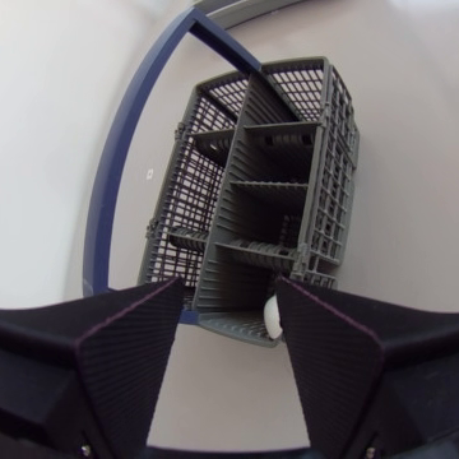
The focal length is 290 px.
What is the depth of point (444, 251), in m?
0.207
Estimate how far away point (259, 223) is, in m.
0.259
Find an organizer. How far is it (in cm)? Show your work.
Pixel: (247, 227)
Opposite edges: (169, 166), (349, 218)
Span in the image = sqrt((349 - 169)^2 + (218 - 166)^2) = 187 px
True span ≈ 17.1 cm
Depth = focal length * true span / span in the image = 290 * 17.1 / 187 = 26.5 cm
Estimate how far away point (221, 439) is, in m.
0.273
